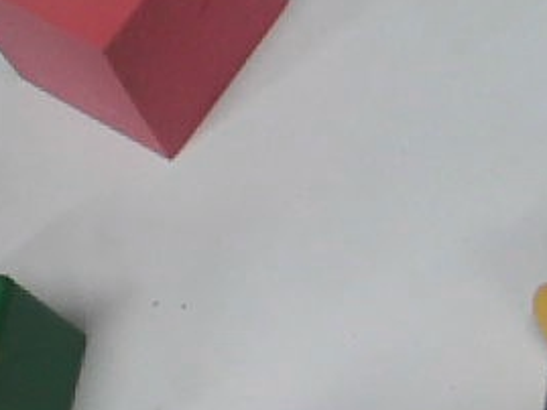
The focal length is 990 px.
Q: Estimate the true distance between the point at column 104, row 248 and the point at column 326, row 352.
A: 69 mm
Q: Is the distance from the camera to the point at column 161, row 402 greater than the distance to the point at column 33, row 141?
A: no
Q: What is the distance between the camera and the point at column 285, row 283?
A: 260 mm
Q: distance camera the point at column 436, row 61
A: 277 mm
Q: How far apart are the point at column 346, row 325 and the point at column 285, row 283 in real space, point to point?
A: 20 mm
